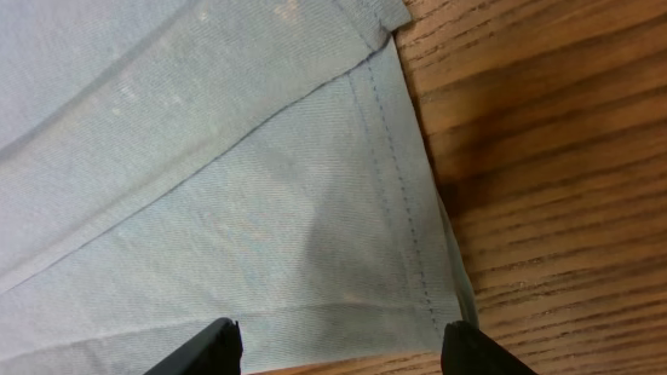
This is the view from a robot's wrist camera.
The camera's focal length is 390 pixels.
the spot at <212, 157> distance to camera: 14.0 centimeters
the spot at <360, 370> camera range: 15.1 centimeters
the spot at <447, 127> camera depth: 11.7 centimeters
shallower of the spot at <626, 48> and the spot at <287, 86>: The spot at <626, 48>
depth reading for the spot at <511, 218>: 12.0 centimeters
sensor-to-spot at <403, 208> distance: 12.7 centimeters
